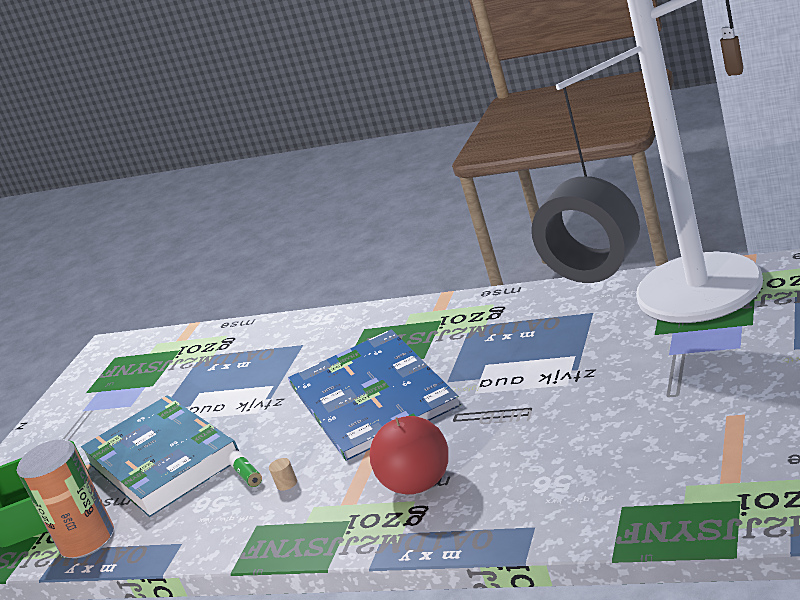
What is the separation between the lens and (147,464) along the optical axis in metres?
1.48

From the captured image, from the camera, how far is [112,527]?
1.42 metres

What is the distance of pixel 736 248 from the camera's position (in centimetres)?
299.4

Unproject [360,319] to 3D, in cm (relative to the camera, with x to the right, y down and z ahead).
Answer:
(-5.4, 2.7, 170.6)

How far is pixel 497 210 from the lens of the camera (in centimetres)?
358.8

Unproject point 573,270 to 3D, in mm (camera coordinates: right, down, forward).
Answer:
(194, -33, 1400)

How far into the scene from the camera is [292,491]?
1389 millimetres

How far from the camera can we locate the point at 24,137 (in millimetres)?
4923

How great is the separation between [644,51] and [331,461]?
1.879 feet

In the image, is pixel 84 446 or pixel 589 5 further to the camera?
pixel 589 5

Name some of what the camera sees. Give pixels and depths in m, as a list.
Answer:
- USB stick (731, 52): 1.324 m
- book (370, 391): 1.504 m

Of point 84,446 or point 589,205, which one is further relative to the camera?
point 84,446

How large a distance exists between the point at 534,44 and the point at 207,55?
1865 mm

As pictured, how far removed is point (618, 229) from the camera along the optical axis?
1341 millimetres

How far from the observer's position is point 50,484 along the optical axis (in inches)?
53.00

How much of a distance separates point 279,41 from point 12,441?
288.2 cm

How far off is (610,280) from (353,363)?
0.34 metres

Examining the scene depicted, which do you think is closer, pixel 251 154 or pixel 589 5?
pixel 589 5
